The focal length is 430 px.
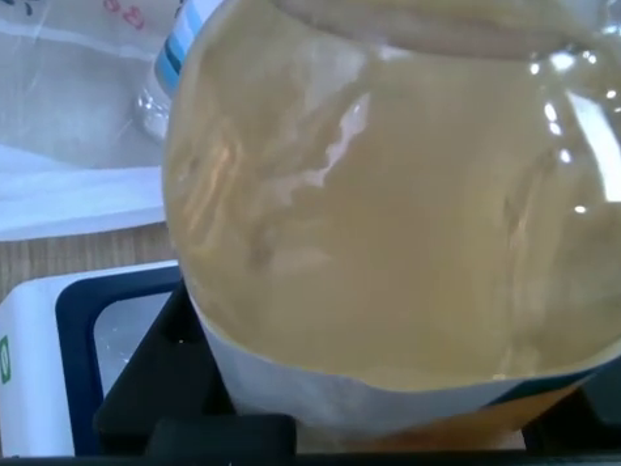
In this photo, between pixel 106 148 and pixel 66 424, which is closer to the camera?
pixel 66 424

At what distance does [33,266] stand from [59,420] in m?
0.098

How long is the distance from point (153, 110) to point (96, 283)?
0.159 m

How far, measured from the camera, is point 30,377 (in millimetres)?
139

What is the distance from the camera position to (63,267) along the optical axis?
214 millimetres

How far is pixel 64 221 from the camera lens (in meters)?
0.185

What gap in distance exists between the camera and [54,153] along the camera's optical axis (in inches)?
9.44

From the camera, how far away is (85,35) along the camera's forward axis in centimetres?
28.2

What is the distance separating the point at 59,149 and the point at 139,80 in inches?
3.16

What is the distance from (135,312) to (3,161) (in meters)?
0.124

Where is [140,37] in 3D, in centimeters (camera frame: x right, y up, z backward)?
(-12.2, 14.1, -30.7)

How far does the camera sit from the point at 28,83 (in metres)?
0.250

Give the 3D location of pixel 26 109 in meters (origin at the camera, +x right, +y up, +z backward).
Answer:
(-0.160, 0.070, -0.243)

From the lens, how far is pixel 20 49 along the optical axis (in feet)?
0.837

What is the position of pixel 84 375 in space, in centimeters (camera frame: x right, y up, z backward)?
(-7.8, -4.9, -14.7)

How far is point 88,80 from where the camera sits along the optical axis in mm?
272

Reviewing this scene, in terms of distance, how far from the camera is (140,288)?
163 millimetres

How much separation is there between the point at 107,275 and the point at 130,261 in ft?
0.259

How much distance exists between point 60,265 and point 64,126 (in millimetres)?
88
